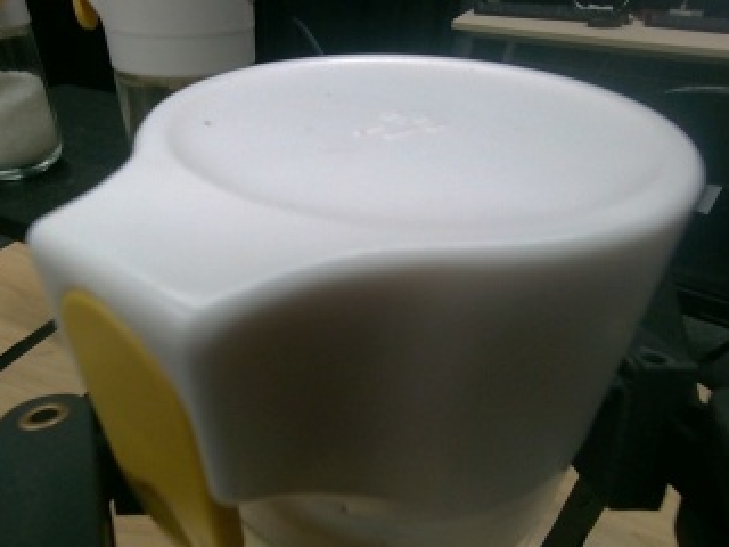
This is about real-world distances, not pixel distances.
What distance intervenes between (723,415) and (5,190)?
317mm

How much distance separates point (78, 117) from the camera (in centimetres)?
35.5

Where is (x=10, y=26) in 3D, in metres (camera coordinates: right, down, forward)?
(-0.174, -0.122, 0.227)

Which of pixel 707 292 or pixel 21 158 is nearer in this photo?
pixel 21 158

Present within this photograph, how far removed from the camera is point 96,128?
1.109 ft

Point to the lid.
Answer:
[388,229]

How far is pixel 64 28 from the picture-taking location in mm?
1270

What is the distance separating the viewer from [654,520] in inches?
13.67

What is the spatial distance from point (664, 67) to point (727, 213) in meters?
0.65

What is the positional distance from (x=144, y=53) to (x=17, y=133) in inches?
5.37

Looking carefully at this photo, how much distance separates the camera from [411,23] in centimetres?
221.6

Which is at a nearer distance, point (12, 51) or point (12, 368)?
point (12, 51)

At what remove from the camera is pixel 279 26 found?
69.37 inches

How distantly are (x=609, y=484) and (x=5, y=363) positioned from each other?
481 mm

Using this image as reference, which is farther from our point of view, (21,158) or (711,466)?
(21,158)

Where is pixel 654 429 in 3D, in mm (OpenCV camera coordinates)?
(43, 24, 78)

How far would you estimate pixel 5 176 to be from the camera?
0.26m

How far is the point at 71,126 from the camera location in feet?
1.11
